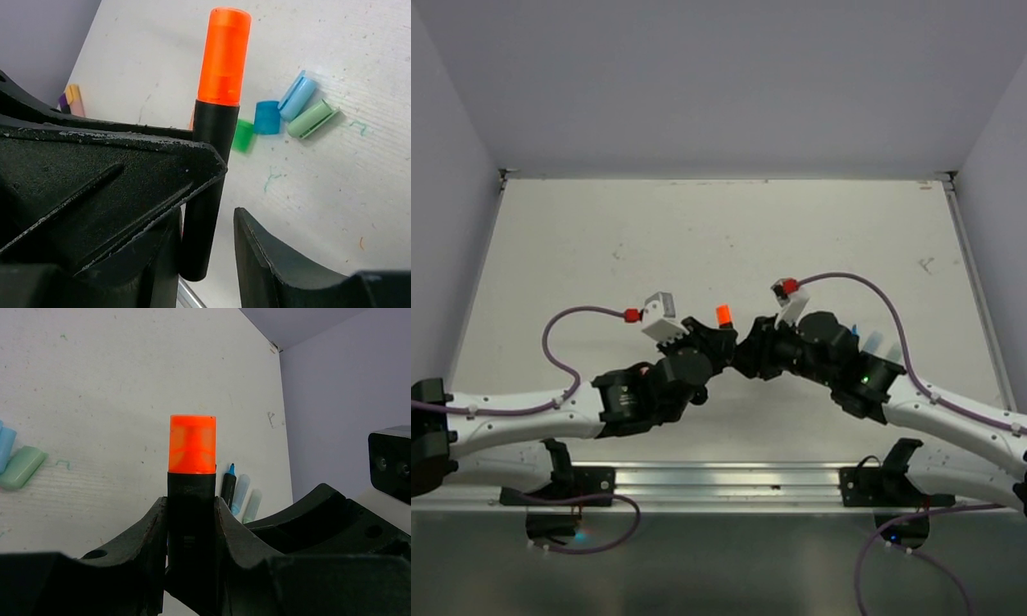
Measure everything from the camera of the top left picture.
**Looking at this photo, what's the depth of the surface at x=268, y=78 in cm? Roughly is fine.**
Around 33 centimetres.

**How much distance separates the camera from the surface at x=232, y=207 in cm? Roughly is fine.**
That's 32 centimetres.

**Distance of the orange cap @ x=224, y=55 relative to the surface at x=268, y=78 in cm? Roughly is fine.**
Best guess: 23 centimetres.

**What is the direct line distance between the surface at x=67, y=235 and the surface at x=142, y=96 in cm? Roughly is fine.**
Around 37 centimetres.

